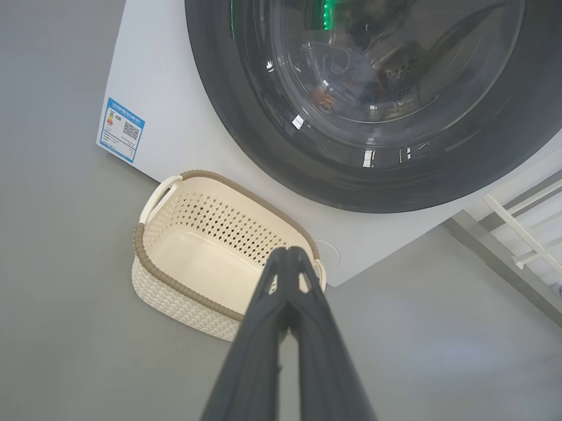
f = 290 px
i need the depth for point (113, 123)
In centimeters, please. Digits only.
49.3
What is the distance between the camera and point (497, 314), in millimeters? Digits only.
1148
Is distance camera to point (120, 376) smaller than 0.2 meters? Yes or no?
no
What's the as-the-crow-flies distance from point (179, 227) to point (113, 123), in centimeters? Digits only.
21.2
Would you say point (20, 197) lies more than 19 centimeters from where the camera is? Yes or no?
yes
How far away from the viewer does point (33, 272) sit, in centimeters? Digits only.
38.5
